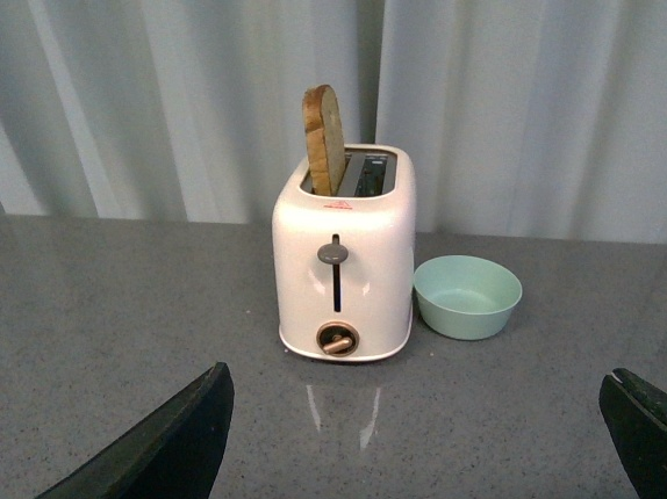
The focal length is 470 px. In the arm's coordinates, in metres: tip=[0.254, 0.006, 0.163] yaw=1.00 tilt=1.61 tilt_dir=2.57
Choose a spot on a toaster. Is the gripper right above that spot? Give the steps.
Toaster: at (345, 272)
Where the gripper would land: below the image
Offset right in the image ~ -0.026 m
Offset up in the image ~ 0.270 m
Image right, in the arm's axes = (cos(yaw), sin(yaw)) = (cos(1.00), sin(1.00)) = (0.540, 0.841)
Image up, in the arm's axes = (-sin(yaw), cos(yaw)) = (-0.841, 0.540)
Move = offset right * image right + offset up * image up = -0.026 * (0.540, 0.841) + 0.270 * (-0.841, 0.540) = (-0.241, 0.124) m
New position = tip + move = (0.254, 0.006) + (-0.241, 0.124) = (0.013, 0.130) m
Length of the move = sqrt((-0.241)**2 + 0.124**2) = 0.271 m
Lined up (within 0.02 m)? 0.271 >= 0.02, so no
